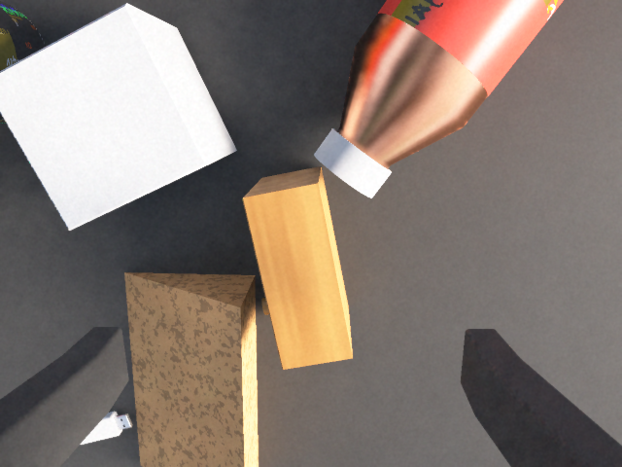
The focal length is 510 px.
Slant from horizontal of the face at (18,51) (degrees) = 90
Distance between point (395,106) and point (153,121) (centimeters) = 8.5
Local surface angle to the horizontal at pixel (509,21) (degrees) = 27
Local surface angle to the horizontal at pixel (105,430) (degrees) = 0
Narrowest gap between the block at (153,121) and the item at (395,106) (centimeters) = 3.6
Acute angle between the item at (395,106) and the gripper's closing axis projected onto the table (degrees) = 54
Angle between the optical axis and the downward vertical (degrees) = 14
